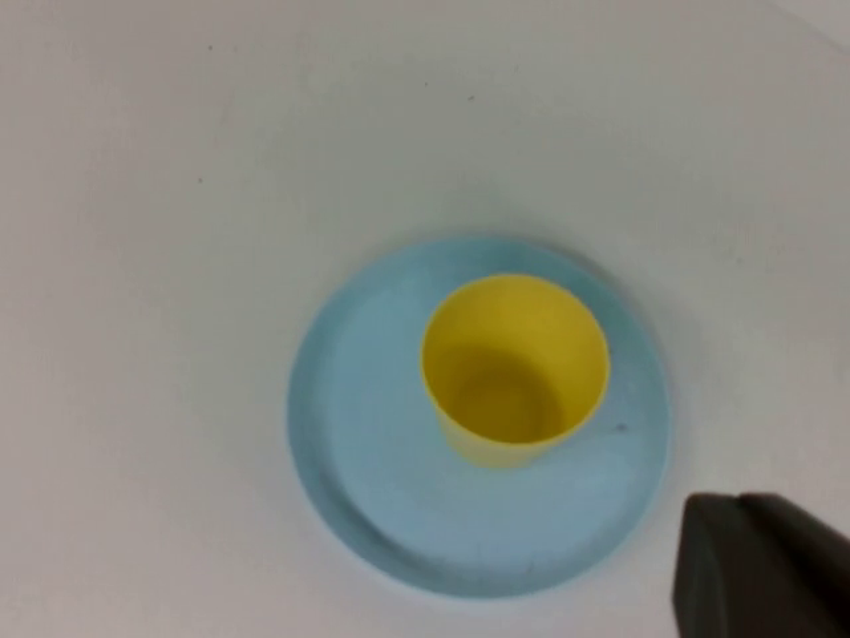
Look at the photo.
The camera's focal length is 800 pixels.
width across the plate = 18.9 cm
the cup located at (514, 351) ↔ the plate located at (453, 528) distance = 9.1 cm
